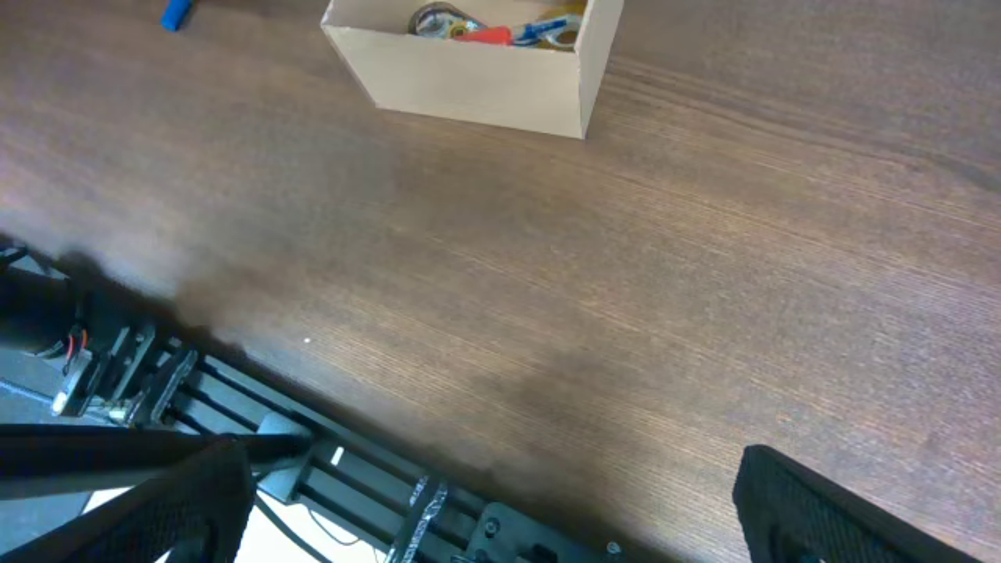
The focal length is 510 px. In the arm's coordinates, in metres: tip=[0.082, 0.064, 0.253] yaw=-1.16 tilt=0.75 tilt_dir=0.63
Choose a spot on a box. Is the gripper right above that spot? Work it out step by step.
Box: at (509, 86)
Spot straight below the gripper: (573, 443)
Offset right in the image ≈ -0.034 m
Offset up in the image ≈ 0.243 m
Image right, in the arm's axes = (cos(yaw), sin(yaw)) = (cos(-1.16), sin(-1.16)) = (0.399, -0.917)
Image up, in the arm's axes = (-sin(yaw), cos(yaw)) = (0.917, 0.399)
Move = offset right * image right + offset up * image up = -0.034 * (0.399, -0.917) + 0.243 * (0.917, 0.399) = (0.209, 0.128) m
Goal = tip + move = (0.082, 0.064) + (0.209, 0.128) = (0.291, 0.192) m
Length of the move = sqrt(0.209^2 + 0.128^2) = 0.245 m
Lined up (within 0.02 m)? 0.245 >= 0.02, so no
